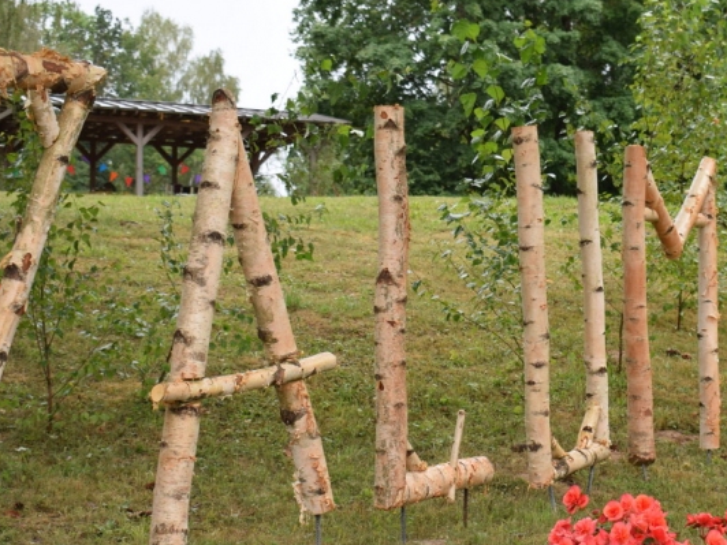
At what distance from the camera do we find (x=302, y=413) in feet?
18.6

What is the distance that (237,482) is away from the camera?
25.1 feet

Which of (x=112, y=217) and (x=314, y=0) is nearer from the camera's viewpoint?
(x=112, y=217)

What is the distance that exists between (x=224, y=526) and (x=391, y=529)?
1016 millimetres

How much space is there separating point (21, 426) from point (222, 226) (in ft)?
13.1

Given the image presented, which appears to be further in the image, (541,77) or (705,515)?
(541,77)

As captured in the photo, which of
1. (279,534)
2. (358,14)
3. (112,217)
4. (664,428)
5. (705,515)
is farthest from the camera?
(358,14)

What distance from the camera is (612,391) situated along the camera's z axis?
10358 millimetres

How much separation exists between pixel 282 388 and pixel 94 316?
5733 mm

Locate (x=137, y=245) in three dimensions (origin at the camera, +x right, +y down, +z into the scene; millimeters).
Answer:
(-2870, -343, 14728)

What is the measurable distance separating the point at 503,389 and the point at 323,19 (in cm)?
2015

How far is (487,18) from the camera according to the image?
2648 centimetres

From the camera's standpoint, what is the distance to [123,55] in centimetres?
6213

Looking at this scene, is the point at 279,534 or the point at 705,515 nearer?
the point at 705,515

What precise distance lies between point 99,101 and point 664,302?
14.1 metres

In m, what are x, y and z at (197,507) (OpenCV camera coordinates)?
(-1.04, 1.48, 7.13)

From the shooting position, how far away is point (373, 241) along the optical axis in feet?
53.7

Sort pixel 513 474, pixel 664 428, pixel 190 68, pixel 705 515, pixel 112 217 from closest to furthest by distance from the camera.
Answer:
pixel 705 515 → pixel 513 474 → pixel 664 428 → pixel 112 217 → pixel 190 68

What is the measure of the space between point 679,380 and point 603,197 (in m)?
2.03

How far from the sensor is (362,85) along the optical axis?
614 centimetres

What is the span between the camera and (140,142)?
75.1 ft

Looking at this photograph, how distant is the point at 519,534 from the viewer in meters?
6.36

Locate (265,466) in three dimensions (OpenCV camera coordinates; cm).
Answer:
(-69, 139, 804)
